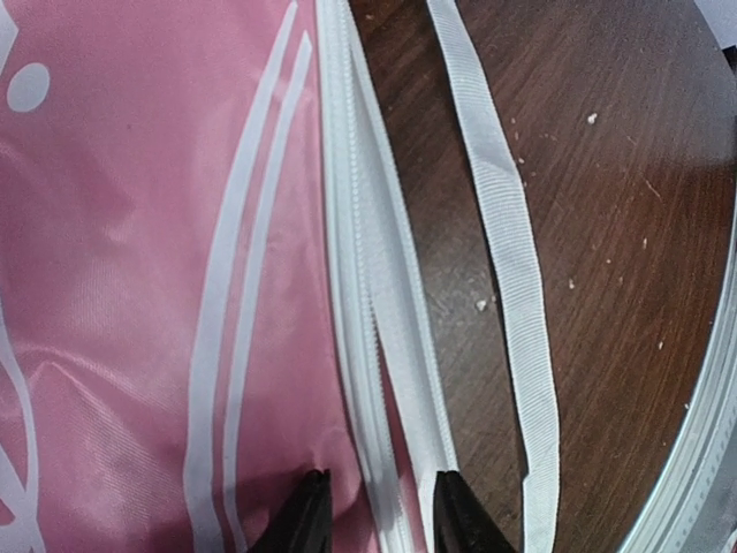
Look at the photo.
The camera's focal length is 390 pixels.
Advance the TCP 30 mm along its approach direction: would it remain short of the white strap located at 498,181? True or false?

True

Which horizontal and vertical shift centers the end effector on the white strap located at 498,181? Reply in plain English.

The move is 37 mm to the right and 69 mm up.

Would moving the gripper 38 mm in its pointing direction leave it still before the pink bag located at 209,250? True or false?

False

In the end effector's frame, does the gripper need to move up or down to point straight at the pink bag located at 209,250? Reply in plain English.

To aim directly at the pink bag located at 209,250, the end effector must shift, in its own frame, up.

